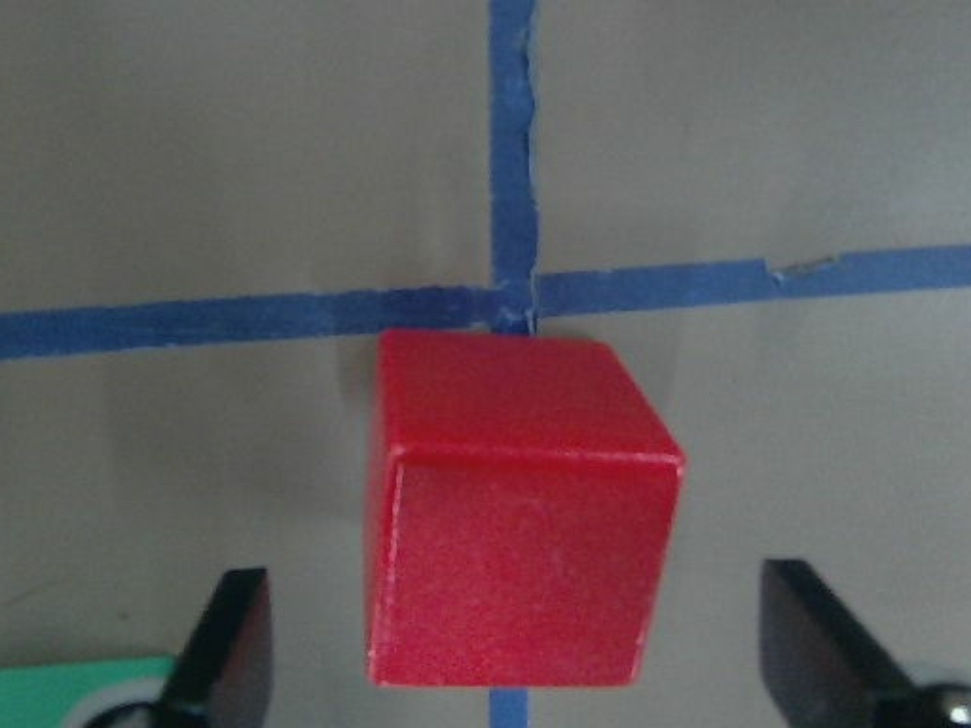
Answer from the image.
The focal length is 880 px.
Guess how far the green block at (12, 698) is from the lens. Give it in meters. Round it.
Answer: Estimated at 0.19 m.
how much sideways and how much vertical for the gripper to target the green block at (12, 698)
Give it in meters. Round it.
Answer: The offset is 0.11 m left and 0.04 m down.
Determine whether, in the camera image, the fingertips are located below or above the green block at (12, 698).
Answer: In the camera image, the fingertips are above the green block at (12, 698).
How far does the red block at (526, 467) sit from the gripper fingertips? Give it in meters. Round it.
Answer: Around 0.03 m, I'd say.
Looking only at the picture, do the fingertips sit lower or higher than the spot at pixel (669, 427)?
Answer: In the picture, the fingertips appear lower than the spot at pixel (669, 427).
